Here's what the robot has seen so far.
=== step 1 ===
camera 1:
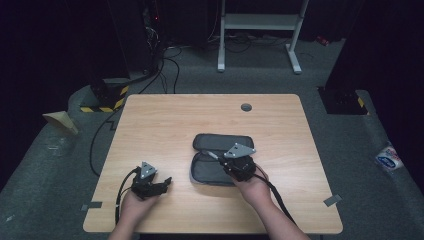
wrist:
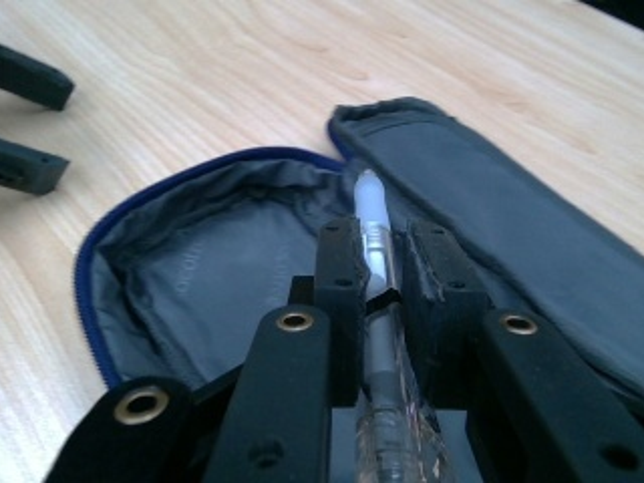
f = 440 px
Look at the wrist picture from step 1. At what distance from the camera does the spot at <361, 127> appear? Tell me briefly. Somewhere near 22.2 centimeters.
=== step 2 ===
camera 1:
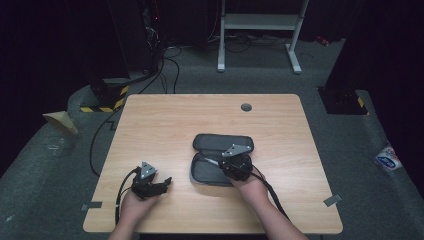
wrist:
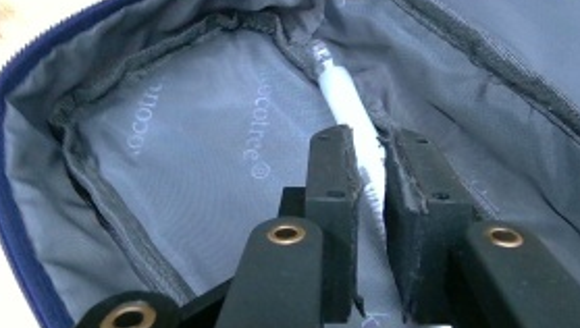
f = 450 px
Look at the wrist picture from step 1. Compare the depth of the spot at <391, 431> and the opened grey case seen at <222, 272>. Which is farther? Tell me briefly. The opened grey case seen at <222, 272>, by depth.
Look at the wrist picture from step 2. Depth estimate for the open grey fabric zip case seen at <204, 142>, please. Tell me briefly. 16.2 centimeters from the camera.
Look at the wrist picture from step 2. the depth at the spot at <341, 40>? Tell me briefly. Close to 17.2 centimeters.
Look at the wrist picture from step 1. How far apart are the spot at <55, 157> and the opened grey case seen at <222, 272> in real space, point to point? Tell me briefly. approx 10.2 centimeters
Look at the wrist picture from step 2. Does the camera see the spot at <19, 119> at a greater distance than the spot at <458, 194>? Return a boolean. true
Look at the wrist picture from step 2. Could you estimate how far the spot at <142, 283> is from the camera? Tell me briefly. I'd say 13.4 centimeters.
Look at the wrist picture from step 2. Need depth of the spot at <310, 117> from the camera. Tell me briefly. About 16.5 centimeters from the camera.
